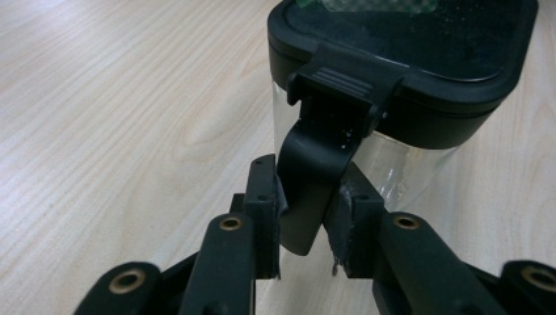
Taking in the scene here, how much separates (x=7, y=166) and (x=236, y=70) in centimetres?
15.4

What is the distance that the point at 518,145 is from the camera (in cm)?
17.0

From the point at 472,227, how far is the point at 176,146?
168 millimetres

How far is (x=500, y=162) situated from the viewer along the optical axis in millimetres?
163

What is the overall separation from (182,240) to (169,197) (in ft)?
0.087

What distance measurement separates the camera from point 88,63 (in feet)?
0.728

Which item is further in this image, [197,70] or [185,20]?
[185,20]

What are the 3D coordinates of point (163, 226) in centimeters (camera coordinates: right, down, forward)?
(-5.8, 3.5, 14.4)

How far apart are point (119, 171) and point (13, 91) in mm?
122

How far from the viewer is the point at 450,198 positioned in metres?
0.150

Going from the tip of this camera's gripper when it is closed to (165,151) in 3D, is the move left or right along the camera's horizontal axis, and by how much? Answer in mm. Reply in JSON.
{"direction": "left", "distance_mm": 77}

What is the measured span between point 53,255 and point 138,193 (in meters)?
0.046

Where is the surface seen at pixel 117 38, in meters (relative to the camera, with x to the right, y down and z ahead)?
(-0.137, -0.102, 0.241)

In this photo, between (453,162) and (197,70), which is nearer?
(453,162)

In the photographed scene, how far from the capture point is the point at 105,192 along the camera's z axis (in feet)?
0.509

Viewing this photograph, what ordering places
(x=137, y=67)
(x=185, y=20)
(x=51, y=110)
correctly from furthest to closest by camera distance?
1. (x=185, y=20)
2. (x=137, y=67)
3. (x=51, y=110)

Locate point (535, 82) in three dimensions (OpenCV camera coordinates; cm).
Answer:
(18.4, -5.4, 20.2)

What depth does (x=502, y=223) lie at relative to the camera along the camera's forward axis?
0.467ft

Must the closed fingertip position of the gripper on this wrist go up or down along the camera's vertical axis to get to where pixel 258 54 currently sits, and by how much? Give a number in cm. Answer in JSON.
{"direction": "up", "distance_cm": 8.9}

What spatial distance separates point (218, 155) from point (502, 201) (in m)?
0.157

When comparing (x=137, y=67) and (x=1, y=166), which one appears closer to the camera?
(x=1, y=166)

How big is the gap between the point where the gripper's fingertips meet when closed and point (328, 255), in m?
0.046

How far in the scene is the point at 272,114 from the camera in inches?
7.33

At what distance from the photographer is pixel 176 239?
13.9 centimetres

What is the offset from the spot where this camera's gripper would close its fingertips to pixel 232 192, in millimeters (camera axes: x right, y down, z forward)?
(-34, 11, 41)

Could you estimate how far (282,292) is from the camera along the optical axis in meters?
0.126

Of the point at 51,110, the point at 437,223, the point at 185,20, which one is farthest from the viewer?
the point at 185,20
